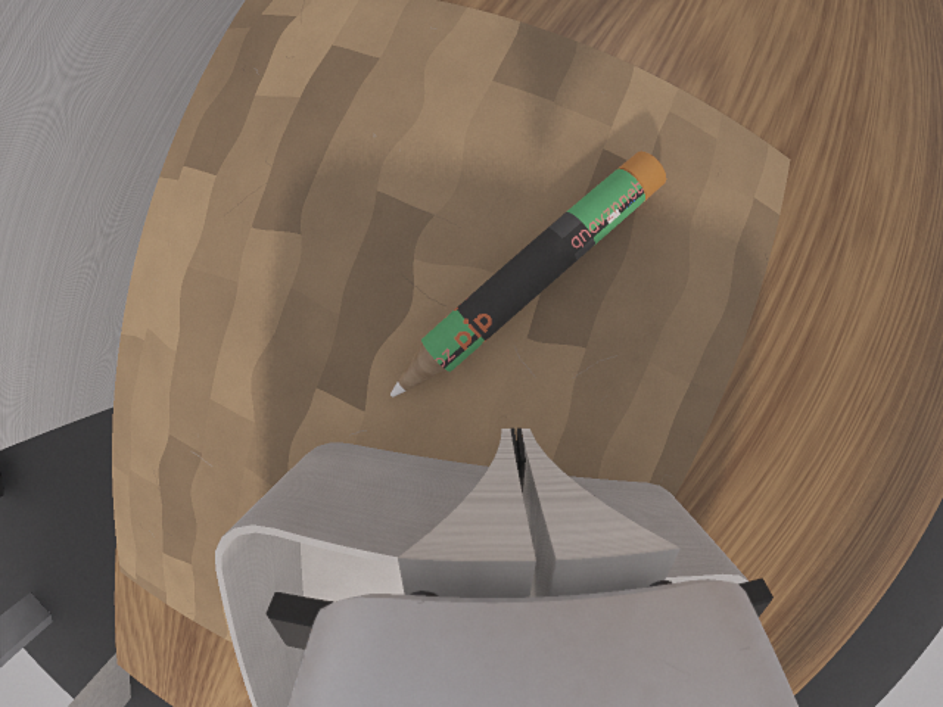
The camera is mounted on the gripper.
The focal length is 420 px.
Prompt: Looking at the image, how far left or right of the fingertips is the marker? Round it.
Response: Right: 1 cm

Prompt: How would you describe where the surface at (606, 67) is, relative to the fingers, on all three gripper axes? Round it.
Response: Right: 5 cm, up: 13 cm, forward: 10 cm

Prompt: Can you tell me the distance from the gripper's fingers to the surface at (880, 143)? Round it.
Response: 31 cm

Prompt: The gripper should point straight at the surface at (710, 271). How far must it move in each in-plane direction? Round it.
Response: Right: 10 cm, up: 4 cm

Prompt: Say whether I should move up or down, in my camera's view, to point at the marker.
Response: Up

Prompt: Tool tip moves 8 cm along its heading. Still short of the marker afterwards?
Response: No

